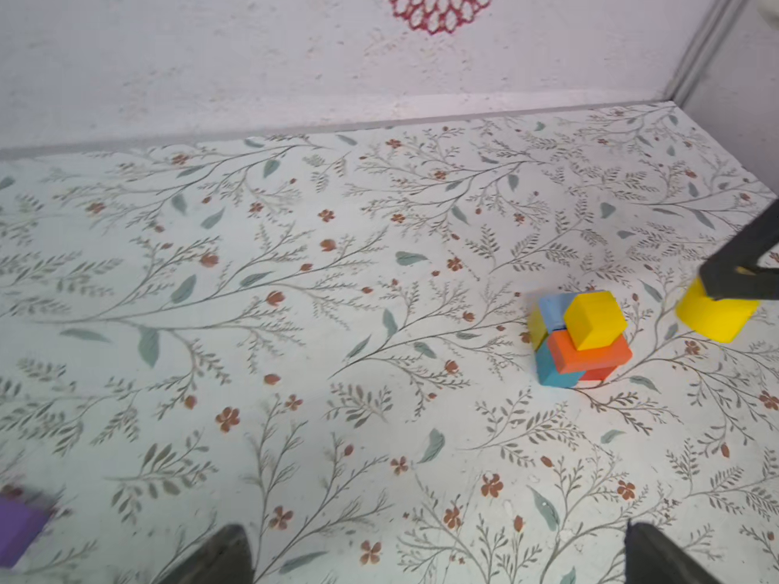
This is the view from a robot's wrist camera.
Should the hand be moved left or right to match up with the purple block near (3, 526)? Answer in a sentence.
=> It's left for the purple block near (3, 526).
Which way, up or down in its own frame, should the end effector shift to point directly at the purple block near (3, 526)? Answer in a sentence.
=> It's down in the gripper's frame.
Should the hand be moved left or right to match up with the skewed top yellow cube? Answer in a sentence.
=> It's right for the skewed top yellow cube.
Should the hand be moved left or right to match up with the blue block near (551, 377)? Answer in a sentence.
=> It's right for the blue block near (551, 377).
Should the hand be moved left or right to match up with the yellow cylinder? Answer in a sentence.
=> It's right for the yellow cylinder.
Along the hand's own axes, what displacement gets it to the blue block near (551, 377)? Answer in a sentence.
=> Move the gripper 3.7 inches right, 3.9 inches down and 8.4 inches forward.
